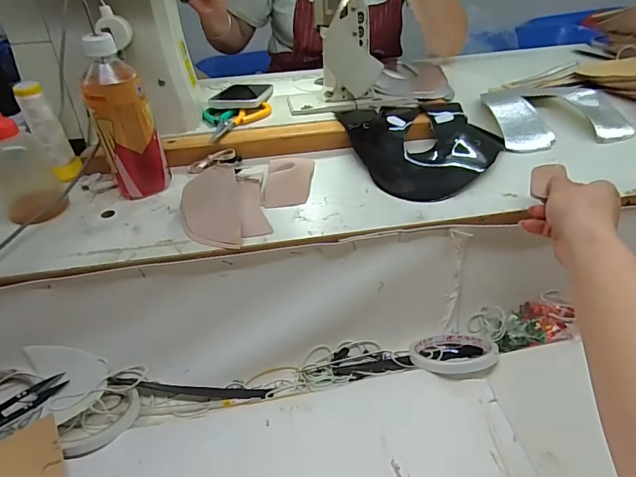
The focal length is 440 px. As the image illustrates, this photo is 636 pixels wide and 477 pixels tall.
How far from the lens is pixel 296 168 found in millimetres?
565

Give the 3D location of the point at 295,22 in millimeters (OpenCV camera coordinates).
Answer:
(-47, -450, 926)

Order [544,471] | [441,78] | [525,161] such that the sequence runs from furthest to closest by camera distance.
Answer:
[441,78]
[525,161]
[544,471]

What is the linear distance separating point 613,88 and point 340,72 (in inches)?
17.73

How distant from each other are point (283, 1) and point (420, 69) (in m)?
0.322

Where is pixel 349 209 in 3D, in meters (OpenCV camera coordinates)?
(0.038, -0.034, 0.525)

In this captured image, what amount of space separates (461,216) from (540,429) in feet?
0.747

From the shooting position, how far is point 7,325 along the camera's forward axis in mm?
470

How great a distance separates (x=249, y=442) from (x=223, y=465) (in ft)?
0.094

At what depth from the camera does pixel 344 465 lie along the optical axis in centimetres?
39.3

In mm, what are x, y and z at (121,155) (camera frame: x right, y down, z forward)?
(-230, -97, 520)

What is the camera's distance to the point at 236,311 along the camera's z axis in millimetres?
490

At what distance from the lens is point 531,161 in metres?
0.600

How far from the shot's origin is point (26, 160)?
500mm

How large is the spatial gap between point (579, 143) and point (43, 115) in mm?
712

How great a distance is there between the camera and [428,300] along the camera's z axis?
20.71 inches

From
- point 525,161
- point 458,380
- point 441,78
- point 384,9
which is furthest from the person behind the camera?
point 384,9

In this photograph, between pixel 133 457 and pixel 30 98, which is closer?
pixel 133 457

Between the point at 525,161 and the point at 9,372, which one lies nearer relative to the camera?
the point at 9,372

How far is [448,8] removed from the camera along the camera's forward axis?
775 millimetres

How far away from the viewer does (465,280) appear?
54.9cm

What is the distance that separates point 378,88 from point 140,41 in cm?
36.4

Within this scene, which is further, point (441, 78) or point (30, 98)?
point (441, 78)
